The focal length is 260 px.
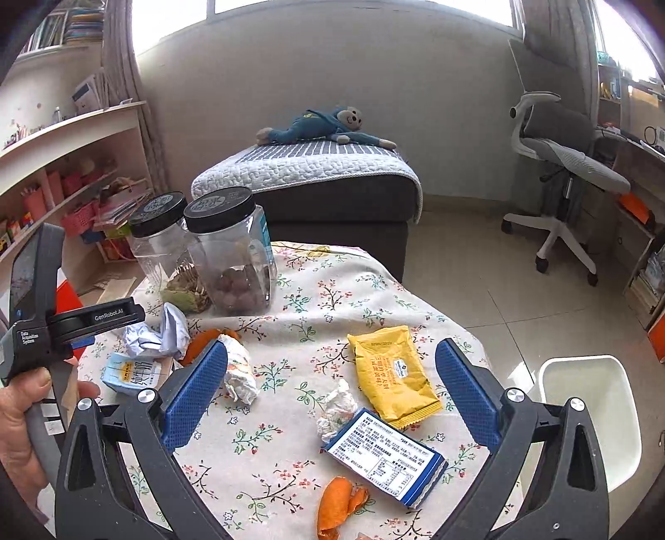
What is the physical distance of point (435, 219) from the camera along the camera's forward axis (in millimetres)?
1130

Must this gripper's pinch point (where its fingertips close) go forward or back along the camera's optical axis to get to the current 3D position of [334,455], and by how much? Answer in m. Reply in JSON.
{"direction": "forward", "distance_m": 0.050}

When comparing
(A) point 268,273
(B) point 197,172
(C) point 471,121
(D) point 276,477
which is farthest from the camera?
(B) point 197,172

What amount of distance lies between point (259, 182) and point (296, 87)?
67.9 centimetres

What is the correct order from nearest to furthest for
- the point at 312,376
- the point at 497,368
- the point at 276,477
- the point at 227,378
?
1. the point at 276,477
2. the point at 227,378
3. the point at 312,376
4. the point at 497,368

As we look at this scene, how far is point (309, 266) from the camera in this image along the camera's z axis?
41.5cm

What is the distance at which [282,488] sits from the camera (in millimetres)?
164

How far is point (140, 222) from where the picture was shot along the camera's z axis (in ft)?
0.802

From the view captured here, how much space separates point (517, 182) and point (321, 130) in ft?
3.477

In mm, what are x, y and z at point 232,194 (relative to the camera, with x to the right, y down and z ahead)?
(-126, -97, 296)

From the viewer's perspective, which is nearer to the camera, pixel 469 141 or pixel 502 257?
pixel 502 257

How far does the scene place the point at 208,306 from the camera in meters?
0.357

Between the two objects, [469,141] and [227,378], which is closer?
[227,378]

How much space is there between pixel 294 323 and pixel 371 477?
20.0 centimetres

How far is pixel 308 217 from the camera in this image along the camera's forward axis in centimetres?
58.5

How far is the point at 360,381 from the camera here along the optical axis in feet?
0.802

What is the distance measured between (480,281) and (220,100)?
129.6 centimetres

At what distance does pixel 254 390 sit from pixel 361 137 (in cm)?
70.4

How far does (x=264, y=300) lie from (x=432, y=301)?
536 millimetres

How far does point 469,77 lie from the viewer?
0.785 meters

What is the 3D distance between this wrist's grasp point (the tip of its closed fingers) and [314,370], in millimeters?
161

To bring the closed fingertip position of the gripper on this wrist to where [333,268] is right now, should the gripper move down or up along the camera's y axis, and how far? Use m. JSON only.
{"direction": "up", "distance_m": 0.042}

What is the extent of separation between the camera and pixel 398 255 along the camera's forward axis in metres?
0.644

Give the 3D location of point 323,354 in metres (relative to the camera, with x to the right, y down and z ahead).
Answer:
(-0.011, 0.096, 0.288)

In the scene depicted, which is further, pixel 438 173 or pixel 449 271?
pixel 438 173

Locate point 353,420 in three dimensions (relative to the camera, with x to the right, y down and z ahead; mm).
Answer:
(18, 136, 206)

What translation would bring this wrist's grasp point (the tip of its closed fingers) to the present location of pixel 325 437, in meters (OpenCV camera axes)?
(-0.008, 0.109, 0.062)
